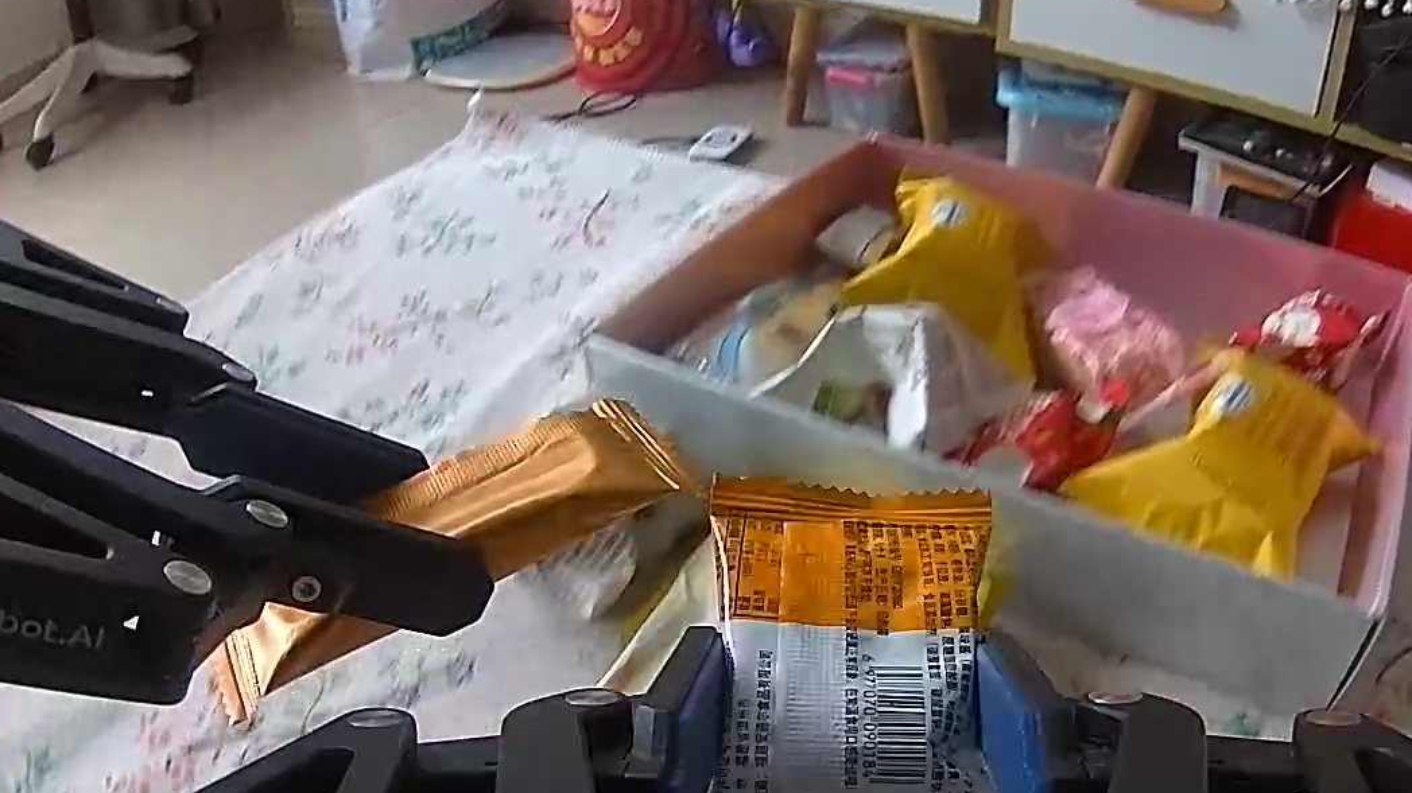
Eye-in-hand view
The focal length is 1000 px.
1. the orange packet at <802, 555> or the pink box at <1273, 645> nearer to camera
The orange packet is closer.
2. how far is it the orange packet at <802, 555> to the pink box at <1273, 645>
Around 0.154 metres.
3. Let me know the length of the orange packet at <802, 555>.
Around 0.040 metres, longest side.
